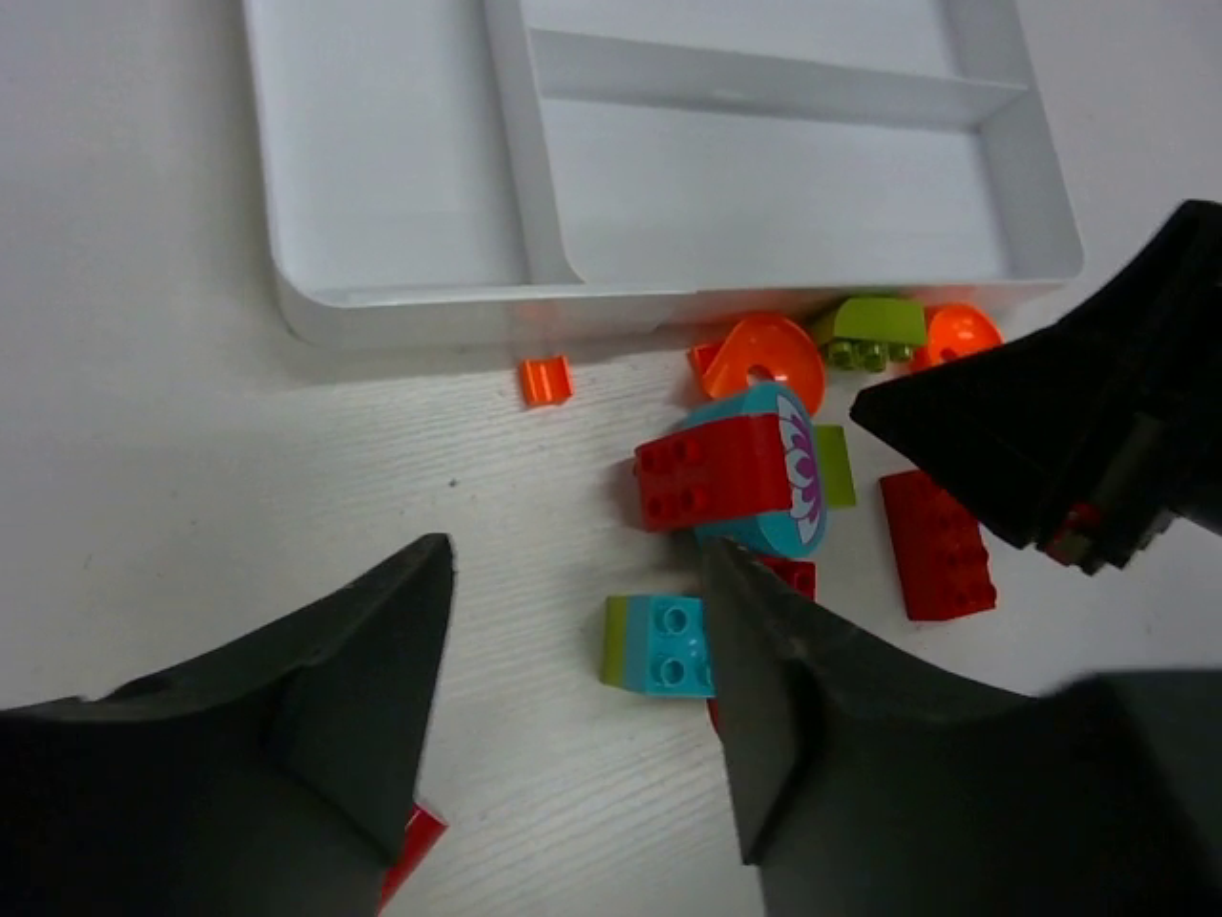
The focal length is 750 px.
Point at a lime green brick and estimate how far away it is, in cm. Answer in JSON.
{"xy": [829, 438], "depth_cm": 28.3}
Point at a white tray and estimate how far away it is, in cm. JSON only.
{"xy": [669, 161], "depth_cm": 31.2}
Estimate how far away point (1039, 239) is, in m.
0.368
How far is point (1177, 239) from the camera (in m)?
0.179
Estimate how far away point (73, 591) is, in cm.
21.4
